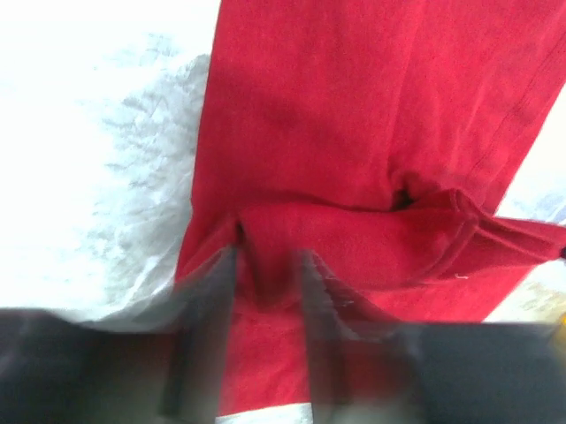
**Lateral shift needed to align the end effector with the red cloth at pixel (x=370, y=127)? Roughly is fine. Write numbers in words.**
Six centimetres to the right.

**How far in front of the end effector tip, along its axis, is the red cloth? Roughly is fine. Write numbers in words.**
Nine centimetres.

